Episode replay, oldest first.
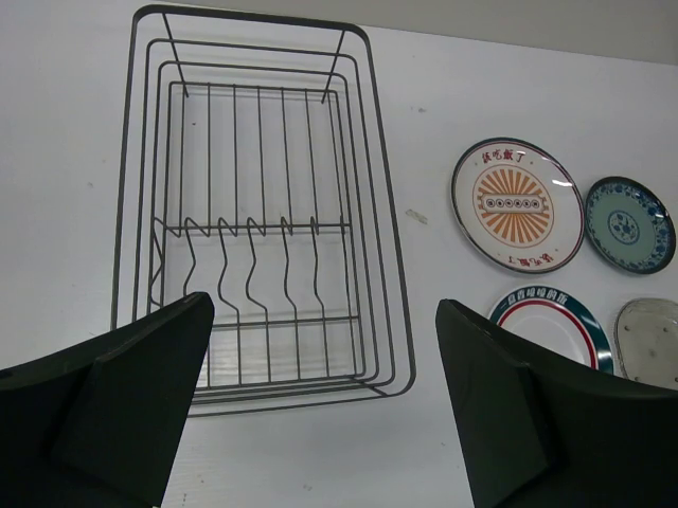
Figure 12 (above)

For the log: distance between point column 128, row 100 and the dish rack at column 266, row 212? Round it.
19 cm.
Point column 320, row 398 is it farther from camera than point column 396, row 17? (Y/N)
N.
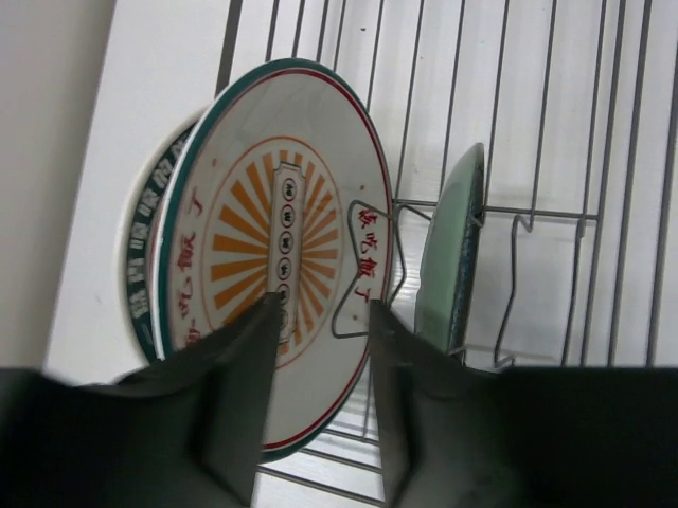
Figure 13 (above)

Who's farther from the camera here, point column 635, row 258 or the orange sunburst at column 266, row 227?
Point column 635, row 258.
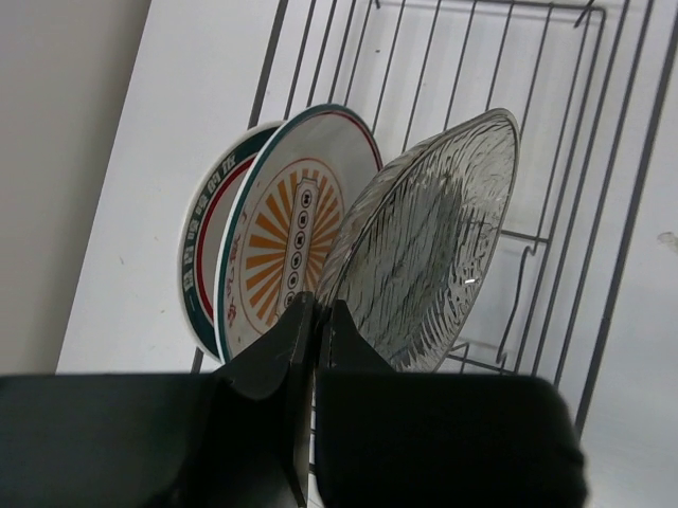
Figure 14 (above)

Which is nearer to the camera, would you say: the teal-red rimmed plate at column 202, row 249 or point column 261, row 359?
Point column 261, row 359.
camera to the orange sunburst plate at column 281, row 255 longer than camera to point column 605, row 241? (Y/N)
N.
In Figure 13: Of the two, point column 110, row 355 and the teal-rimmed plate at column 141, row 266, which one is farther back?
Point column 110, row 355.
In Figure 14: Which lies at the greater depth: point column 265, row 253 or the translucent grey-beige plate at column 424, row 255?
Point column 265, row 253.
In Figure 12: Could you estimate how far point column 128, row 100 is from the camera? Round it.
44 cm.
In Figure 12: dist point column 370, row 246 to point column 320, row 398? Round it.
19 cm.
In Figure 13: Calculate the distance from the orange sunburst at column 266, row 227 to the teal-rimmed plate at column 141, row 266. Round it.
6 cm.
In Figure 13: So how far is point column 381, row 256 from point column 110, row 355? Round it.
27 cm.
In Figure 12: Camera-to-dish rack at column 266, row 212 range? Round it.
50 cm.
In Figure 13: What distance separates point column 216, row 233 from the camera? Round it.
18 cm.
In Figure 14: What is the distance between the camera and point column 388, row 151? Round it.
38 cm.
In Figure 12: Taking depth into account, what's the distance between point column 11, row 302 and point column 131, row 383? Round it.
42 cm.
